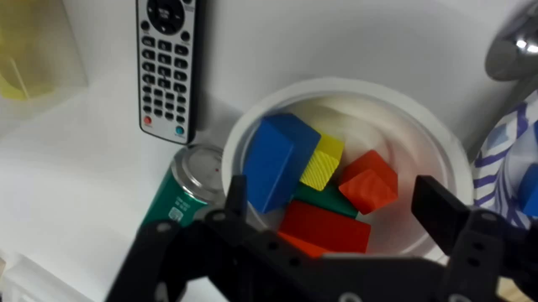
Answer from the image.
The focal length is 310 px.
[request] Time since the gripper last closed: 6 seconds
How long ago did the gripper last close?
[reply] The gripper last closed 6 seconds ago.
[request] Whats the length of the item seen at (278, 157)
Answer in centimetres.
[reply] 6.1 centimeters
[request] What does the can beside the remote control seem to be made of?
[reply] It seems to be made of metal.
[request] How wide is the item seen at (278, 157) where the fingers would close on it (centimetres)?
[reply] 3.8 centimeters
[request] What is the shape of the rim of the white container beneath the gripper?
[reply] Round
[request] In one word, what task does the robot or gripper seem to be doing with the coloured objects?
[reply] Sorting
